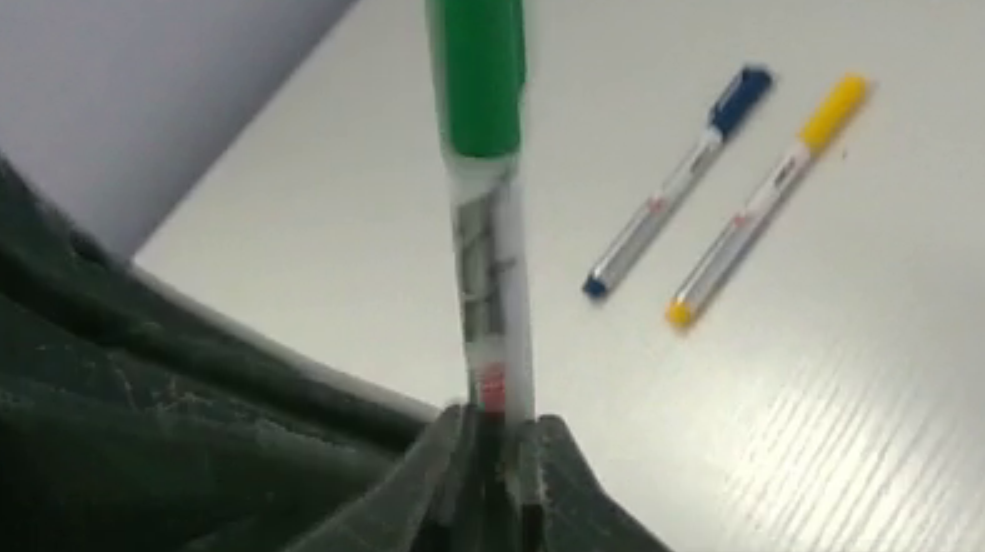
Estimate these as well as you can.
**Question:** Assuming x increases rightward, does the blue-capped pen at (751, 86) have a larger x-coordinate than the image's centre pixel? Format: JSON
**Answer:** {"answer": "yes"}

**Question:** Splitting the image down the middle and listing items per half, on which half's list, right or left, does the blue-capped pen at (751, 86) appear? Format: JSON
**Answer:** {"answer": "right"}

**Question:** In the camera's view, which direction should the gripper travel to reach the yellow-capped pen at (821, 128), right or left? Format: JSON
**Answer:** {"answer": "right"}

